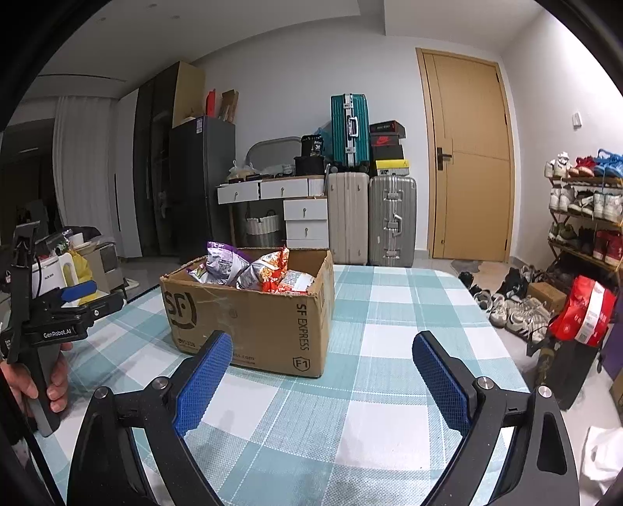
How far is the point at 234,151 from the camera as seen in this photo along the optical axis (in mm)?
2303

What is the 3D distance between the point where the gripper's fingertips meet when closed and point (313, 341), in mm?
116

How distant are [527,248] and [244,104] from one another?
12.019 feet

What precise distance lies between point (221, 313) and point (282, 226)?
6.547 ft

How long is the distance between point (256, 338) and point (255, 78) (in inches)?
120.51

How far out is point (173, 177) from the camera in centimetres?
211.1

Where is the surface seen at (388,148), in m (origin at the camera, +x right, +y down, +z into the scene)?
(0.555, -1.037, 1.797)

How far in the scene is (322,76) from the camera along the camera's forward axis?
196.3 centimetres

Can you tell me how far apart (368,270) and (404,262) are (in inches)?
54.21

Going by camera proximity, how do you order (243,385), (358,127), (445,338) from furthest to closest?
(358,127), (445,338), (243,385)

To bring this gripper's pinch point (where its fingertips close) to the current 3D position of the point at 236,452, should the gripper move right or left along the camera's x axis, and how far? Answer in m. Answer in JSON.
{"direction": "left", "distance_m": 0.079}

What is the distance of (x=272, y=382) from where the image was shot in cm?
25.2

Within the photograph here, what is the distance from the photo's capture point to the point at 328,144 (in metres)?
1.910

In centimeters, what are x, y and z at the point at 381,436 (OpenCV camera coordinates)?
(5.4, 15.4, 17.6)

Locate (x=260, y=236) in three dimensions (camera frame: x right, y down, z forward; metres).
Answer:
(-0.566, -0.303, 2.098)

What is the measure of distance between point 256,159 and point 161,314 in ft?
7.430

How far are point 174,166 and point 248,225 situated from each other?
3.861ft

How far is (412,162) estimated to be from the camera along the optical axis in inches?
82.89

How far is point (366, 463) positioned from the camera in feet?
0.488

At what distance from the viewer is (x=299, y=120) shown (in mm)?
2173

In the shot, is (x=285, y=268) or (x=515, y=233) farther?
(x=515, y=233)

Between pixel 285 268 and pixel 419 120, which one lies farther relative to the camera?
pixel 419 120

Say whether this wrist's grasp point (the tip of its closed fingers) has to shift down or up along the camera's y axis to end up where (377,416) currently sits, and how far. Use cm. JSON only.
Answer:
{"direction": "down", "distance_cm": 10.9}

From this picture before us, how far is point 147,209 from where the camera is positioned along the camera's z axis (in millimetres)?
2351

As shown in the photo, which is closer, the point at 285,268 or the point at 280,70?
the point at 285,268

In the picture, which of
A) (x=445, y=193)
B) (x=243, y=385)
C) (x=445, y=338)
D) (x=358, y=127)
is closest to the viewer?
(x=243, y=385)

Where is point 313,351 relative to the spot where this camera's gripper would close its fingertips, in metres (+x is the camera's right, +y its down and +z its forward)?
(-0.011, 0.050, 0.114)
